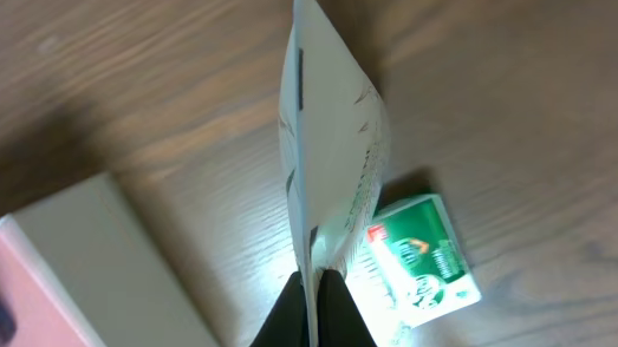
Tell me the distance from the camera to the surface at (186,302). In mm, please. Return JSON.
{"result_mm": 301}
Tell me the distance from the camera to the surface at (206,196). In mm, please. Return JSON.
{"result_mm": 284}
Tell me the distance from the camera to the surface at (468,242). In mm, please. Return JSON.
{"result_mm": 283}
Tell me the distance from the camera to the surface at (568,59). In mm, please. Return JSON.
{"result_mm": 246}
Tell me the distance from the camera to the surface at (52,65). In mm, please. Return JSON.
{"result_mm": 264}
